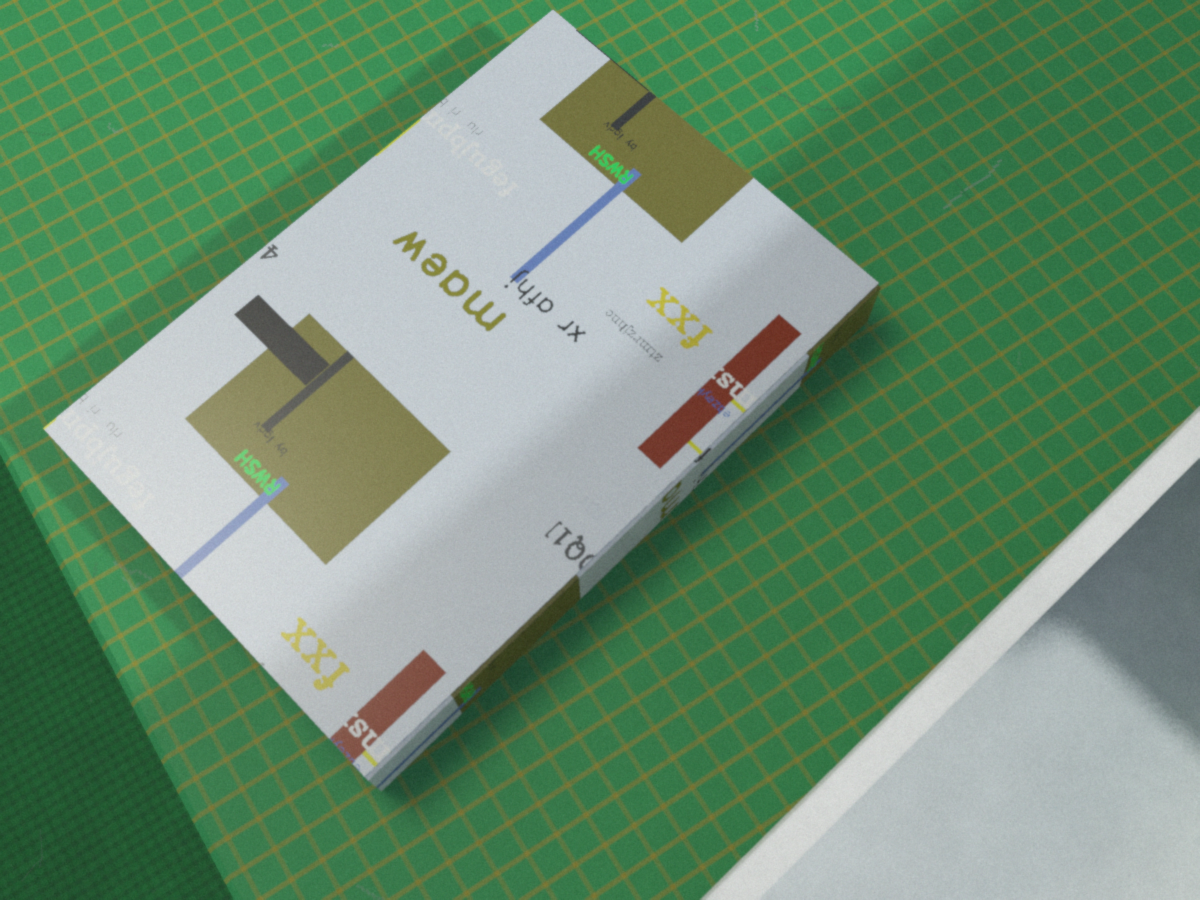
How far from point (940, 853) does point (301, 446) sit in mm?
184

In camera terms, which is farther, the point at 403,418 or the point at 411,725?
the point at 403,418

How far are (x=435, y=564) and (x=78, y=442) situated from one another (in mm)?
96

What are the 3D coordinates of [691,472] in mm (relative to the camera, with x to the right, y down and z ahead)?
(23, 6, 355)

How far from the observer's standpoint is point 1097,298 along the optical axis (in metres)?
0.391

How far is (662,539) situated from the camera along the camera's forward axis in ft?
1.206

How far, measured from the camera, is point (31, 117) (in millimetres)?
413

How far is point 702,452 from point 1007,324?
0.325ft

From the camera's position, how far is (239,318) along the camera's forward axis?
1.203ft

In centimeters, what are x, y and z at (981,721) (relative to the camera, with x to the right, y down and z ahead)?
(9.3, 6.6, 34.8)

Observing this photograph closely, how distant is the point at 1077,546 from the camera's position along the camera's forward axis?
242 millimetres

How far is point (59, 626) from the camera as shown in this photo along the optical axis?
1.282 m

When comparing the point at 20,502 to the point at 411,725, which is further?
the point at 20,502

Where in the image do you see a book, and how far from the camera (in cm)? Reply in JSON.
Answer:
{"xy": [464, 388], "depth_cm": 36.0}

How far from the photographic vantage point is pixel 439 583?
34.2 centimetres

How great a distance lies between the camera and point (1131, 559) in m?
0.362

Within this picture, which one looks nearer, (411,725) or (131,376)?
(411,725)

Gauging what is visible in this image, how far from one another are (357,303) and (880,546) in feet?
0.489
